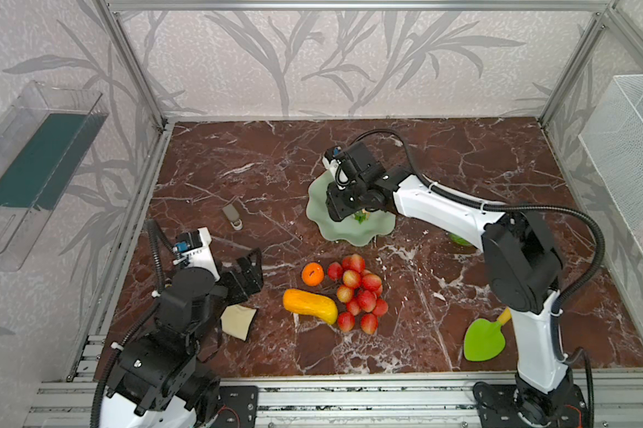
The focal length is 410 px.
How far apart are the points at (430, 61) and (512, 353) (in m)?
0.740
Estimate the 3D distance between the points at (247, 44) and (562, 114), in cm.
93.7
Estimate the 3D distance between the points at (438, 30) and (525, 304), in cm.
74.0
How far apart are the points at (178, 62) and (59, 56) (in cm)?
31.6
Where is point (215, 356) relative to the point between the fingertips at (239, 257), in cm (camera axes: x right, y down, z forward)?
-0.4, 11.6, -14.3
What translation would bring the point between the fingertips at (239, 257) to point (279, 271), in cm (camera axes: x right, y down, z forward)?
5.1, 7.5, 16.8
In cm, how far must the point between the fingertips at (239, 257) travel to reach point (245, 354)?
21.8
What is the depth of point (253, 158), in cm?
114.9
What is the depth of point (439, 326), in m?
0.857
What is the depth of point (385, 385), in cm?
79.1
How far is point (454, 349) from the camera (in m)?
0.825
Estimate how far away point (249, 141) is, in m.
1.188
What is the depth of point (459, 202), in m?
0.595
